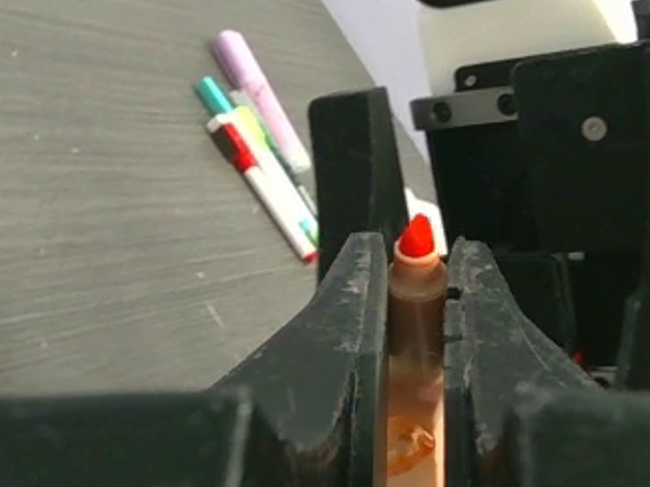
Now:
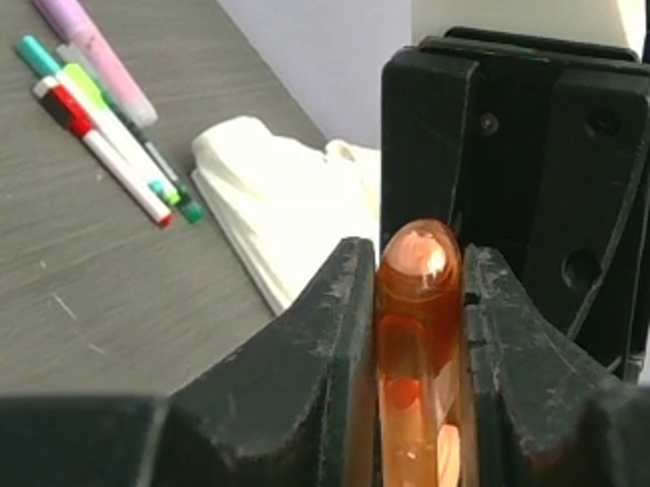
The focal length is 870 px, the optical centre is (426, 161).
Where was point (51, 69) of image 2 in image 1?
[224, 108]
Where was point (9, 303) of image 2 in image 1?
[169, 303]
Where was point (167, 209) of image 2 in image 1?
[312, 247]
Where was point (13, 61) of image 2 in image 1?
[191, 98]
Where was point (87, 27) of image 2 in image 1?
[257, 77]
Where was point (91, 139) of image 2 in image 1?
[252, 174]
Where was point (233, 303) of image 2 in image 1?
hidden
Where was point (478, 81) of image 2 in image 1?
moved
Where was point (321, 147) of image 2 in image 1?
hidden
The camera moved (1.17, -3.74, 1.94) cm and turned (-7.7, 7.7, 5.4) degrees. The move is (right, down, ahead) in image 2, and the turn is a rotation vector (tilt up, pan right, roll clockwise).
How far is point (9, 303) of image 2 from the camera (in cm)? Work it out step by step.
Same point in image 1: (169, 303)
Lens distortion: small
With the camera's turn undone = (169, 303) rotated by (7.7, -7.7, -5.4) degrees = (51, 219)
Disparity in y = 219 - 303 = -84 px
Pixels from centre = 219 - 161 = 58 px
Depth = (focal length * move down - pixels from centre * move ahead) / disparity = (870 * (-3.74) - 58 * 1.94) / (-84) = (-3253.8 - 112.52) / (-84) = -3366.32 / (-84) = 40.1 cm
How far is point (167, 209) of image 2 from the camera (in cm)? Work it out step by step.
Same point in image 1: (312, 247)
Lens distortion: small
With the camera's turn undone = (312, 247) rotated by (7.7, -7.7, -5.4) degrees = (194, 147)
Disparity in y = 147 - 209 = -62 px
Pixels from centre = 147 - 161 = -14 px
Depth = (focal length * move down - pixels from centre * move ahead) / disparity = (870 * (-3.74) - (-14) * 1.94) / (-62) = (-3253.8 - (-27.16)) / (-62) = -3226.64 / (-62) = 52.0 cm
